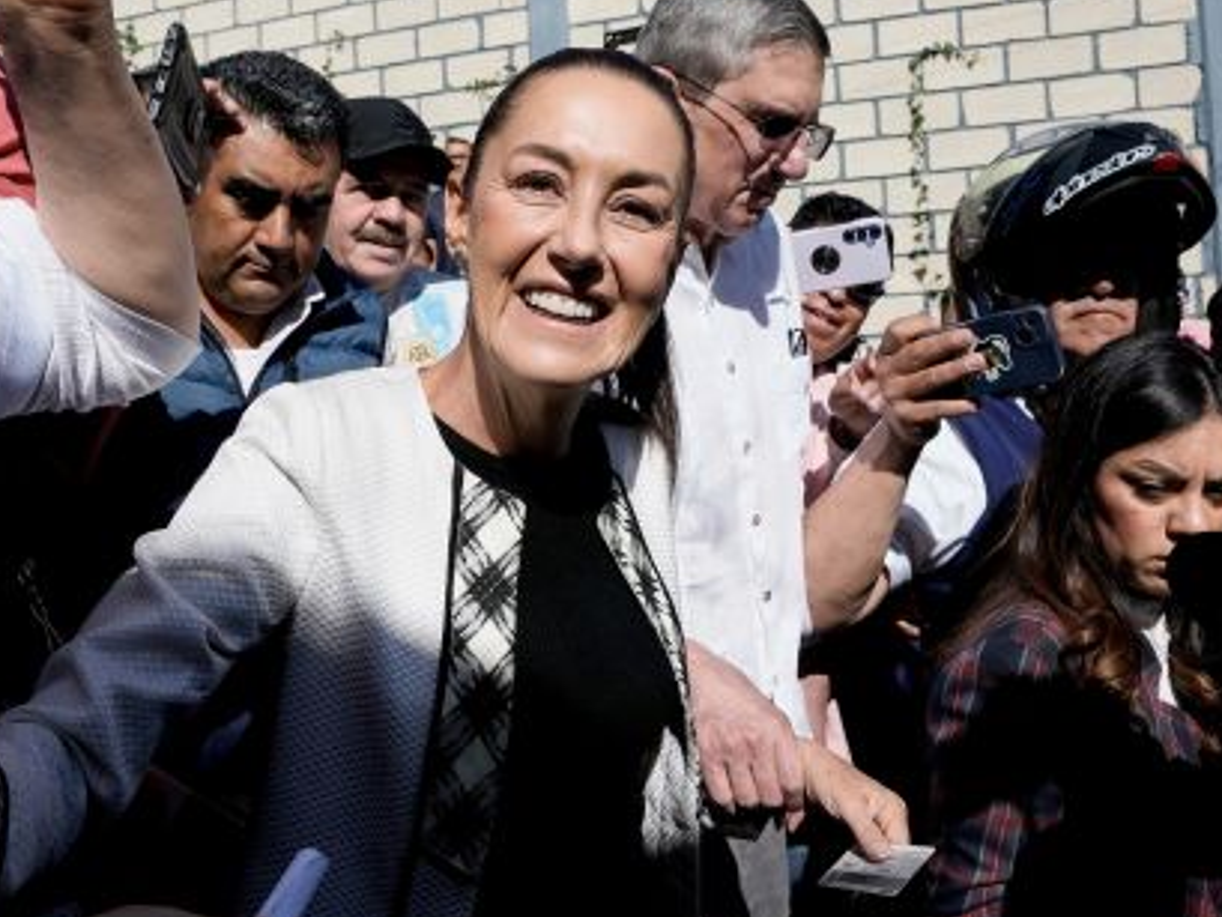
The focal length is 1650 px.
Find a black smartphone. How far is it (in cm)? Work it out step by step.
Position in the image: (180, 109)
Edge pixels: (171, 25), (189, 198)
Apparent size = sqrt((189 - 171)**2 + (198 - 25)**2) = 174 px
Real size ~ 13.9 cm
Distance from the camera = focal length * real size / apparent size = 1650 * 13.9 / 174 = 131.8 cm
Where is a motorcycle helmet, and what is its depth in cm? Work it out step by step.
Position in the image: (1083, 219)
Edge pixels: (951, 246), (1211, 192)
Apparent size = sqrt((1211 - 951)**2 + (246 - 192)**2) = 266 px
Real size ~ 29.9 cm
Distance from the camera = focal length * real size / apparent size = 1650 * 29.9 / 266 = 185.5 cm
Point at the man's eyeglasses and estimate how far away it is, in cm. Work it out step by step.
Position in the image: (769, 123)
Edge pixels: (679, 82), (829, 147)
Apparent size = sqrt((829 - 679)**2 + (147 - 82)**2) = 163 px
Real size ~ 15.7 cm
Distance from the camera = focal length * real size / apparent size = 1650 * 15.7 / 163 = 158.9 cm
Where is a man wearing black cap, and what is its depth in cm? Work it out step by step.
Position in the image: (383, 195)
Edge pixels: (377, 291), (392, 100)
Apparent size = sqrt((392 - 377)**2 + (291 - 100)**2) = 192 px
Real size ~ 26.0 cm
Distance from the camera = focal length * real size / apparent size = 1650 * 26.0 / 192 = 223.4 cm
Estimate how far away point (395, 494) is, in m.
1.11
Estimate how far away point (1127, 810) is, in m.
1.41
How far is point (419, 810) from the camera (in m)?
1.04
